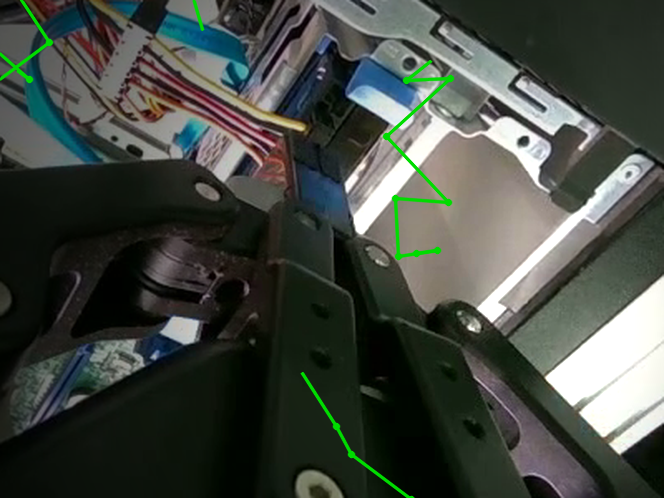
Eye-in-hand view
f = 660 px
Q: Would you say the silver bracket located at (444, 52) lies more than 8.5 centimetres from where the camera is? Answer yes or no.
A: yes
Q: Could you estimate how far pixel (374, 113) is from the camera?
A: ~16.7 centimetres
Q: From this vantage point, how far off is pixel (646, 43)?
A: ~14.3 centimetres
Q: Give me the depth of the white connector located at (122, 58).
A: ~14.1 centimetres
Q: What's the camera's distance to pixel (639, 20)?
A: ~14.0 centimetres
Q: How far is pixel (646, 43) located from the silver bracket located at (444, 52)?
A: ~4.1 centimetres
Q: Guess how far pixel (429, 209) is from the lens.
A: ~29.0 centimetres
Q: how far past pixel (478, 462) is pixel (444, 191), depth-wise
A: ~20.2 centimetres
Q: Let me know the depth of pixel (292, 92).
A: ~16.8 centimetres
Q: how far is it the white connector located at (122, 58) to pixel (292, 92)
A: ~4.6 centimetres
